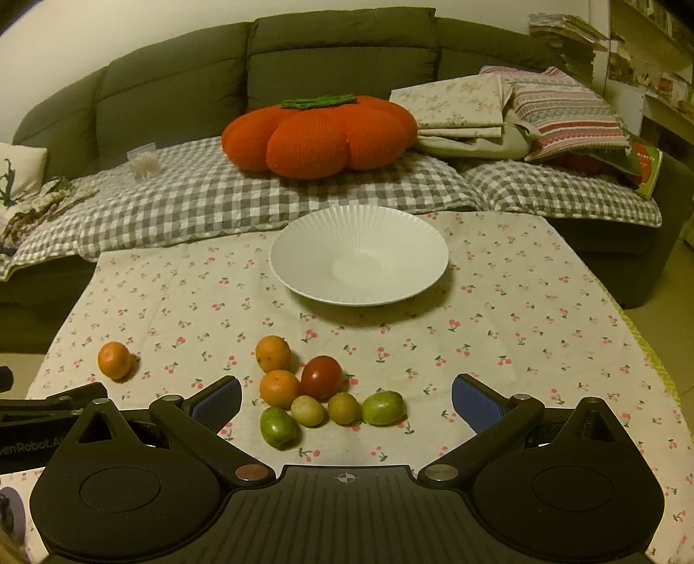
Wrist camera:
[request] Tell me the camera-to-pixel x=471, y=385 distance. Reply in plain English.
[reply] The camera is 0.112 m from pixel x=471, y=385.
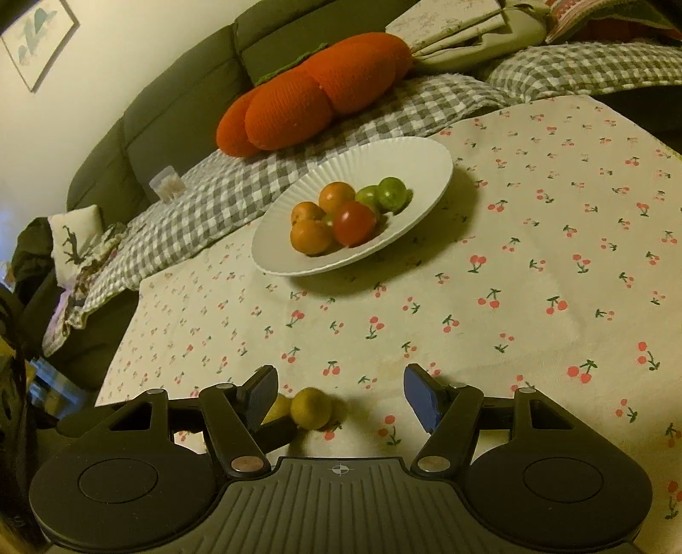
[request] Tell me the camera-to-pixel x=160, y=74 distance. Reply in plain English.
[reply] The camera is 0.860 m from pixel x=160, y=74.
